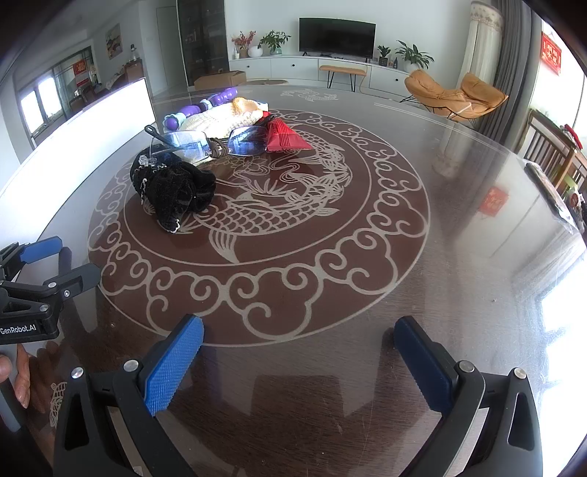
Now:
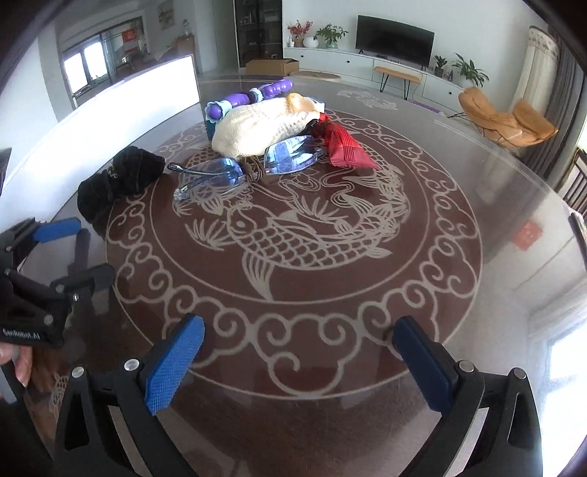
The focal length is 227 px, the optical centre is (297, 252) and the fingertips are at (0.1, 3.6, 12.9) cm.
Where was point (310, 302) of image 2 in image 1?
[271, 258]
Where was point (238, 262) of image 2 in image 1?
[206, 239]
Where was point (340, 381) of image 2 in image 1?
[310, 320]
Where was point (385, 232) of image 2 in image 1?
[330, 196]
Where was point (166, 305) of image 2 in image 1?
[148, 287]
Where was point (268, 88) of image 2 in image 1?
[216, 98]
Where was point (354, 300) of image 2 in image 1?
[310, 251]
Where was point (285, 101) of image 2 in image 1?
[231, 106]
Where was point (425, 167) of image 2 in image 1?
[365, 142]
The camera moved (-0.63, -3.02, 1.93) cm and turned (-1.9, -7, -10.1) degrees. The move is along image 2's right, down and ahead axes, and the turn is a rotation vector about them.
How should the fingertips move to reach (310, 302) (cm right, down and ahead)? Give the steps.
Same point in image 1: (271, 258)
Lens distortion: small
Corrected for the turn = (271, 258) rotated by (1.9, 7, 10.1) degrees = (299, 248)
Shift in y = 248 - 302 = -54 px
Pixels from centre = 248 - 252 = -4 px
Depth = (focal length * move down - pixels from centre * move ahead) / shift = (227 * (-3.02) - (-4) * 1.93) / (-54) = (-685.54 - (-7.72)) / (-54) = -677.82 / (-54) = 12.6 cm
Right of the camera = (x - centre x) * depth / focal length = (310 - 297) * 12.6 / 227 = 0.7 cm
Down from the camera = (y - centre y) * depth / focal length = (302 - 252) * 12.6 / 227 = 2.8 cm
Offset = (right, down, depth) - fingertips = (0.7, 2.8, 12.6) - (0.1, 3.6, 12.9) = (0.6, -0.8, -0.3) cm
Between the fingers? yes
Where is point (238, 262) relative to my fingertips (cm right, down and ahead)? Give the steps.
Same point in image 1: (206, 239)
Lens distortion: small
Corrected for the turn = (206, 239) rotated by (1.9, 7, 10.1) degrees = (241, 219)
Shift in y = 219 - 262 = -43 px
Pixels from centre = 219 - 252 = -33 px
Depth = (focal length * move down - pixels from centre * move ahead) / shift = (227 * (-3.02) - (-33) * 1.93) / (-43) = (-685.54 - (-63.69)) / (-43) = -621.85 / (-43) = 14.5 cm
Right of the camera = (x - centre x) * depth / focal length = (238 - 297) * 14.5 / 227 = -3.8 cm
Down from the camera = (y - centre y) * depth / focal length = (262 - 252) * 14.5 / 227 = 0.6 cm
Offset = (right, down, depth) - fingertips = (-3.8, 0.6, 14.5) - (0.1, 3.6, 12.9) = (-3.9, -3.0, 1.6) cm
Between the fingers? no
